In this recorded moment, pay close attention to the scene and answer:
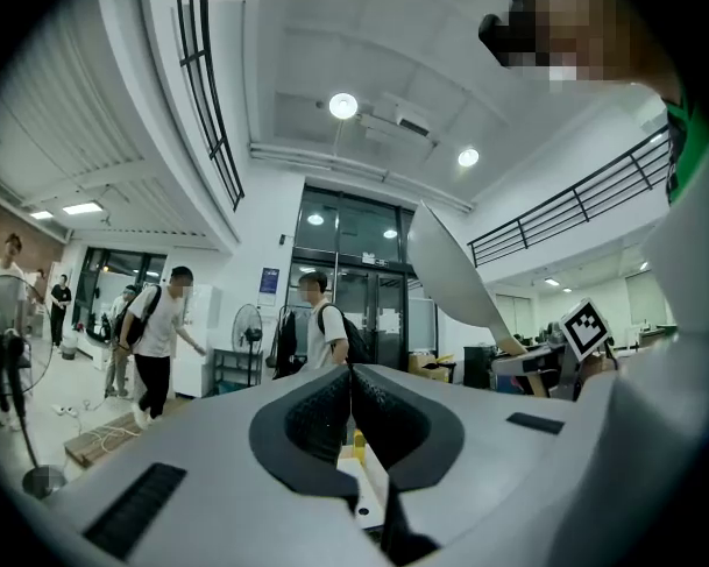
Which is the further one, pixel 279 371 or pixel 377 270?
pixel 377 270

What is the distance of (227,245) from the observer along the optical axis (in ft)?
8.462

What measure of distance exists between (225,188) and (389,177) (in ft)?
12.613

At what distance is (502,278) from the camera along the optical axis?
425.3 centimetres

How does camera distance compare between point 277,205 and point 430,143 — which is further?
point 430,143

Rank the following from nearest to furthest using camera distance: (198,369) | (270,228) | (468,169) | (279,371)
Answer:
(198,369)
(279,371)
(270,228)
(468,169)

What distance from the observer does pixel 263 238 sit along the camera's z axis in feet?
10.578

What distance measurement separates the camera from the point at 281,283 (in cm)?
314.9

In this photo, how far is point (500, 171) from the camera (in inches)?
161.95

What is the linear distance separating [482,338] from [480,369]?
1.900 metres

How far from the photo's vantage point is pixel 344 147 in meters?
4.178

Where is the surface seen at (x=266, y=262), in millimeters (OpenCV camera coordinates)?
(-1690, -400, 3136)

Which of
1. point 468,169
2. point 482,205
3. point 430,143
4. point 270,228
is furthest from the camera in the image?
point 482,205

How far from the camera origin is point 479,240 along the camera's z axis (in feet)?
16.414

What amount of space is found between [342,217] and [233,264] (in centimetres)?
283.2

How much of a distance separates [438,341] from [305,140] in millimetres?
6656

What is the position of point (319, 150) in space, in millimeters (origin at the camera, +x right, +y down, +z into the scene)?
(-940, -3652, 4100)

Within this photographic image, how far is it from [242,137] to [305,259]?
9.786 ft

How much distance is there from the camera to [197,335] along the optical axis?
6.855 feet

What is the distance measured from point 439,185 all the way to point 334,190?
3623 millimetres

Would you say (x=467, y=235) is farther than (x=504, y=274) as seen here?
Yes

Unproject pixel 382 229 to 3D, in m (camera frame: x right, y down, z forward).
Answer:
(0.781, -1.490, 4.749)

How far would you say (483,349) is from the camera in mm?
3313
